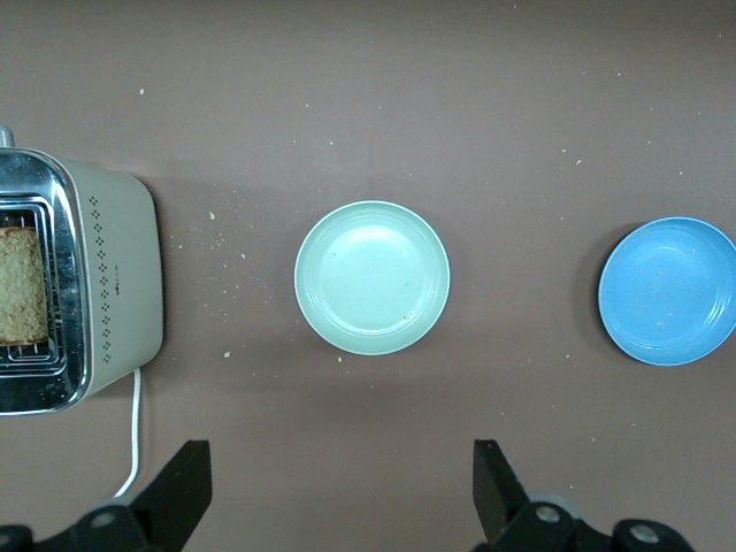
Question: is the spot at x=230, y=198 closer than 53 in to the camera
Answer in JSON.
Answer: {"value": true}

Question: Estimate how far the spot at x=230, y=198 lies from the spot at x=67, y=107 in the physical scene. Report lengths in inches. Answer in JSON.
Answer: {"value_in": 9.2}

Question: How far off is the spot at x=67, y=107 from whoever took this picture in inches? Answer in JSON.
Answer: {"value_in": 22.0}

Question: If I'm looking through this camera, how far away is the spot at x=37, y=384 in inches? Answer in JSON.
Answer: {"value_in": 16.3}

Question: Estimate the real-world distance between the spot at x=35, y=284 and the spot at x=304, y=240. Report lengths in inches. Answer in JSON.
Answer: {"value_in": 11.0}

Question: What is the direct line distance between the spot at x=639, y=282 and the spot at x=332, y=365 in inches? Answer in JSON.
Answer: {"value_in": 16.7}

Question: Which is nearest the camera out of the spot at x=639, y=282 and the spot at x=35, y=284? Answer in JSON.
Answer: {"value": "spot at x=35, y=284"}

Question: i need the depth for the spot at x=332, y=365
Report lengths in inches. Answer in JSON.
Answer: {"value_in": 23.7}

